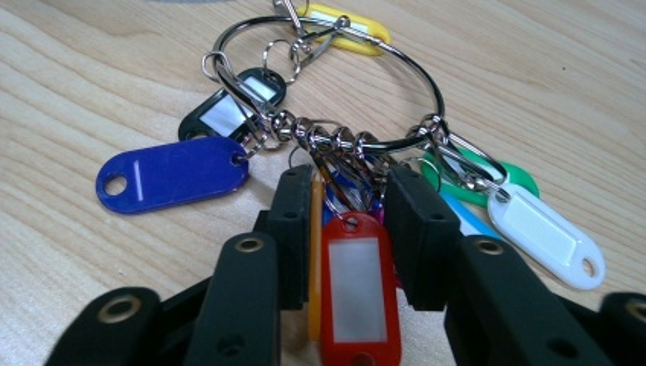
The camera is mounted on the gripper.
depth of the surface at (476,200)
[a] 22.1 cm
[b] 12.6 cm
[c] 38.7 cm
[d] 67.9 cm

b

How far is the surface at (37,54) beyond the surface at (297,266) as seen from the camera?
[a] 3.3 cm
[b] 5.6 cm

b

Need depth of the surface at (409,237) from the camera.
[a] 11.9 cm
[b] 7.5 cm

b

Find the real distance, not the image one, between the surface at (538,238) and the surface at (37,54).
[a] 20.2 cm
[b] 10.2 cm

a

Is the surface at (538,238) nearer the camera than the surface at (534,308), or is it the reverse?
[a] the surface at (538,238)
[b] the surface at (534,308)

b

Could you estimate how far the surface at (177,252) is from the camera?
[a] 16.8 cm
[b] 10.2 cm

b

How far is the surface at (297,266) to the surface at (534,308)?
[a] 4.3 cm
[b] 6.3 cm

a

